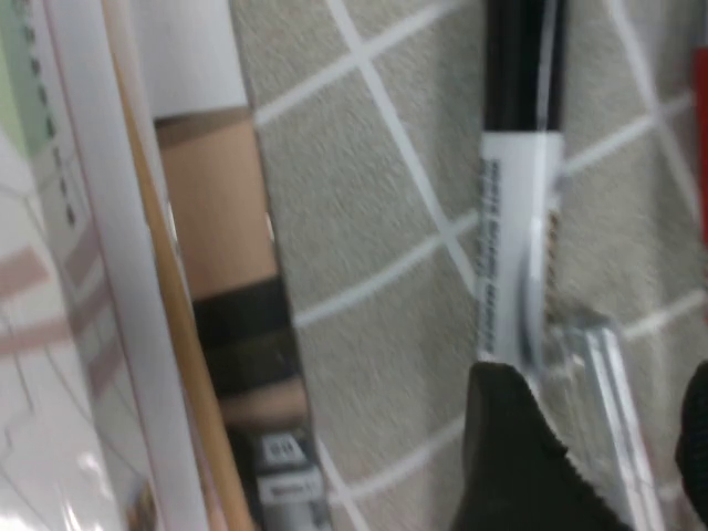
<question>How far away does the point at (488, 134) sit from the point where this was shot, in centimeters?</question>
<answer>12.8 cm</answer>
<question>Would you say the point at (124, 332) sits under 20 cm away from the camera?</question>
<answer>yes</answer>
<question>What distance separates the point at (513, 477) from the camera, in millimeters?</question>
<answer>73 mm</answer>
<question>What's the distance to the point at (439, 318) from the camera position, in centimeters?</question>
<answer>14.2 cm</answer>
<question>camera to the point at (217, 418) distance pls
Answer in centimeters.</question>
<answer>13.5 cm</answer>
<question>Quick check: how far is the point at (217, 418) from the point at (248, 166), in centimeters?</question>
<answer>5.1 cm</answer>
